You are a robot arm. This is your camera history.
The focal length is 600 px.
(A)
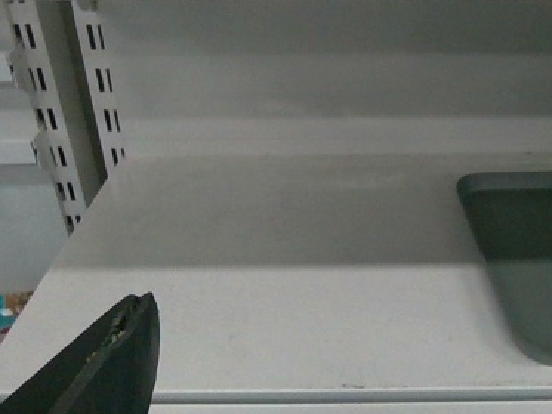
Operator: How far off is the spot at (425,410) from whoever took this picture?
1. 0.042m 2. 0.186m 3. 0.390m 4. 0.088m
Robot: 3. 0.390m
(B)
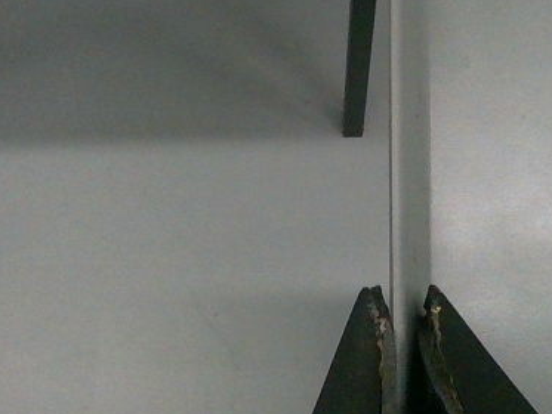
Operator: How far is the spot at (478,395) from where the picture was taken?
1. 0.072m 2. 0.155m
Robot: 1. 0.072m
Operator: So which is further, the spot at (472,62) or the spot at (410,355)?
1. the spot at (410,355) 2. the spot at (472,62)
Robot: 2. the spot at (472,62)
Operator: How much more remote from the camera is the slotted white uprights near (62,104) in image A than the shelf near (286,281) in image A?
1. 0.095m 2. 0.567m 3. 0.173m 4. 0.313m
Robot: 3. 0.173m
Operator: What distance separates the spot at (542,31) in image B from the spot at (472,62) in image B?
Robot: 0.016m
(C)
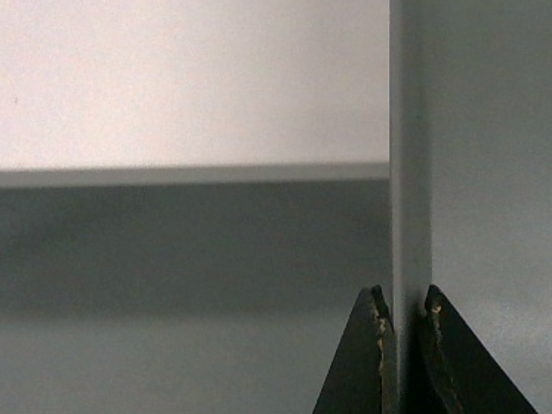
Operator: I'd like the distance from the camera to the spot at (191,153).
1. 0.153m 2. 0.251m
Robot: 2. 0.251m
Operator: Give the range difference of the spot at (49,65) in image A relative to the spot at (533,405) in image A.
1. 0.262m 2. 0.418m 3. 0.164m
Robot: 1. 0.262m
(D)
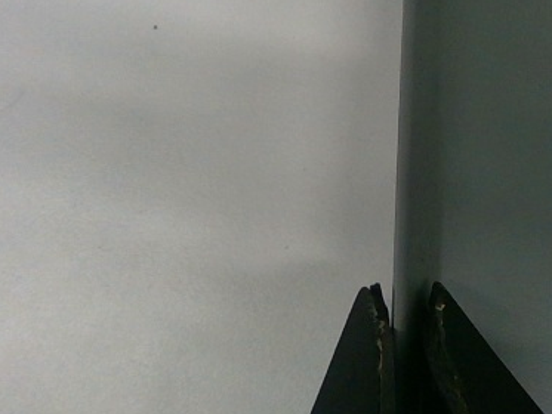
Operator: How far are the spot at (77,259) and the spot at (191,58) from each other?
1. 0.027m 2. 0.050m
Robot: 2. 0.050m
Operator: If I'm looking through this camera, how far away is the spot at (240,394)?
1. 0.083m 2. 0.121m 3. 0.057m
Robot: 2. 0.121m
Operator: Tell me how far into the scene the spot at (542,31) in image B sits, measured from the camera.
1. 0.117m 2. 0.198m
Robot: 1. 0.117m
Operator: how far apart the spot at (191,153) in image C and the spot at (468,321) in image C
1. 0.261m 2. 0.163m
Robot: 2. 0.163m
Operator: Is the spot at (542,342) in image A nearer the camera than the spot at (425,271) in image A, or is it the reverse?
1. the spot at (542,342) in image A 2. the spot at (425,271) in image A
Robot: 1. the spot at (542,342) in image A
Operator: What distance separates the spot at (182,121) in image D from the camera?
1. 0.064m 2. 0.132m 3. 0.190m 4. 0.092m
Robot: 2. 0.132m
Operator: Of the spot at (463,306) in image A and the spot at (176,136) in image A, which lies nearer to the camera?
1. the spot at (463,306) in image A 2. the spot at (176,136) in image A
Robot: 1. the spot at (463,306) in image A
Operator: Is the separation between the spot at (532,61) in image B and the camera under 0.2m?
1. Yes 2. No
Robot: 1. Yes
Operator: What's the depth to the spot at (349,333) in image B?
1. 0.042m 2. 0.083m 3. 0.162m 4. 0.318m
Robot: 2. 0.083m
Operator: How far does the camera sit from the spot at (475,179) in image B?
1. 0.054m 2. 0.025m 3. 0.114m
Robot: 3. 0.114m
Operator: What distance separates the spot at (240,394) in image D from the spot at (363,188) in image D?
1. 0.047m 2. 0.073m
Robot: 1. 0.047m
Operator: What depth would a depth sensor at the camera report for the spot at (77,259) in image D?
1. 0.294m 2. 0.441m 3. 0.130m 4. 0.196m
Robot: 3. 0.130m
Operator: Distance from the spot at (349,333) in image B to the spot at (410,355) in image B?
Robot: 0.013m
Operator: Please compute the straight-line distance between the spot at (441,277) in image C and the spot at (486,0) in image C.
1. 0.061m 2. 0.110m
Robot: 1. 0.061m
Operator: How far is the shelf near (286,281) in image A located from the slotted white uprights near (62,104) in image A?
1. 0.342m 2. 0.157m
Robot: 1. 0.342m
